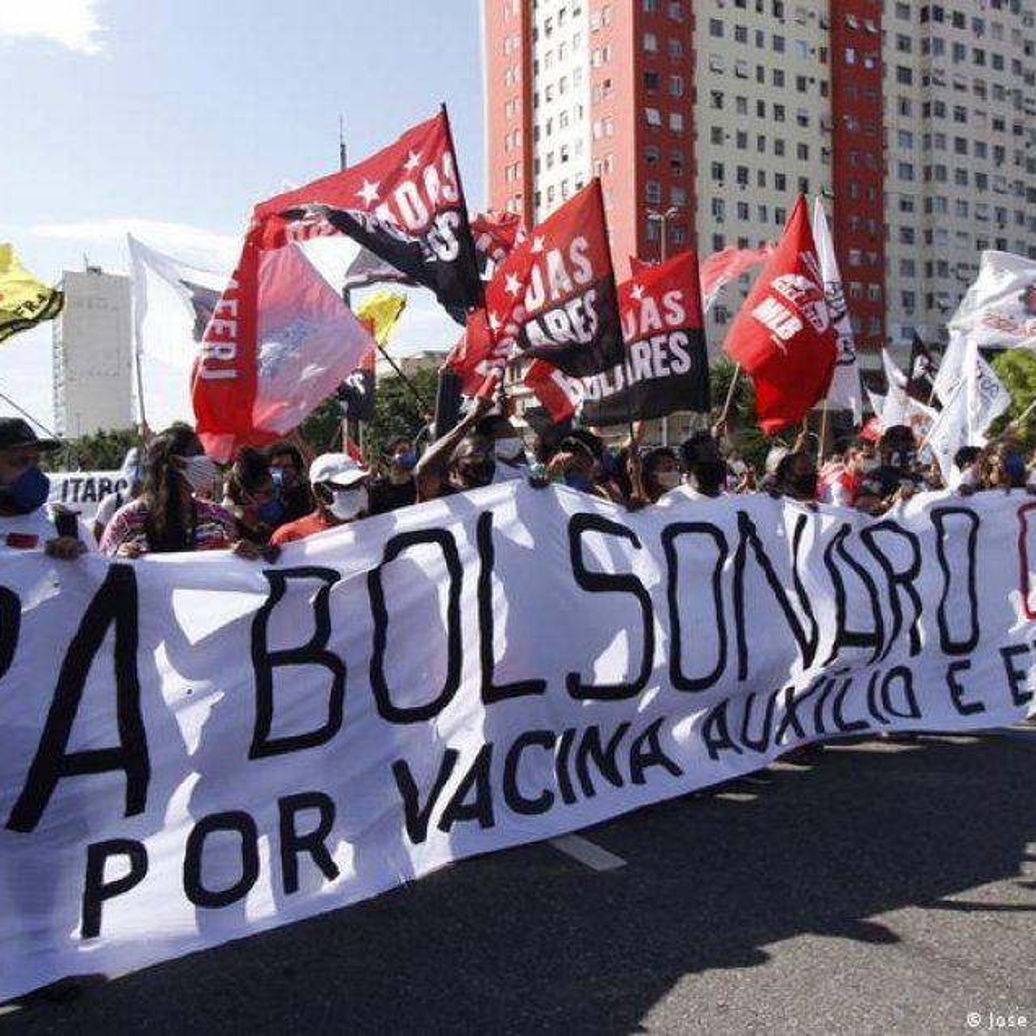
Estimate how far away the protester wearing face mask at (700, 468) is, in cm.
628.1
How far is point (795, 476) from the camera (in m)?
6.945
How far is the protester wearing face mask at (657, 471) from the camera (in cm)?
663.7
